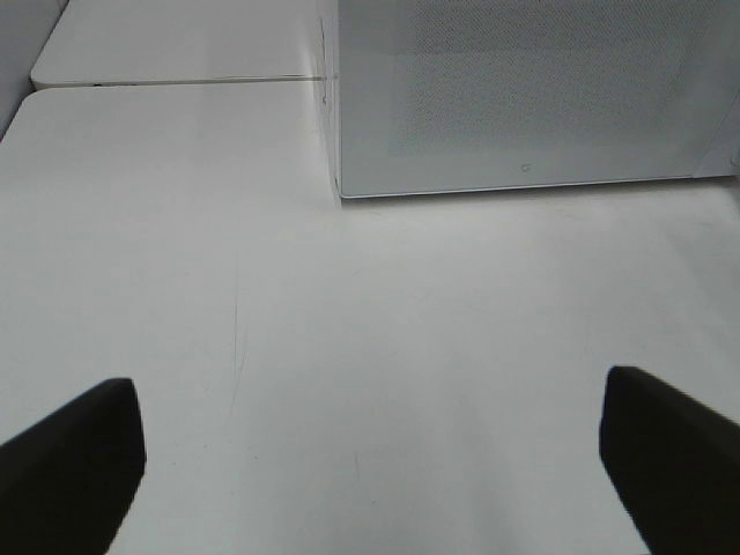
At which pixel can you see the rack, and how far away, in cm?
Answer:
There isn't a rack in this view.
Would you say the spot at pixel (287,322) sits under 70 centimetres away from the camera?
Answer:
yes
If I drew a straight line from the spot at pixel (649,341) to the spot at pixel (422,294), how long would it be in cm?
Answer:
17.6 centimetres
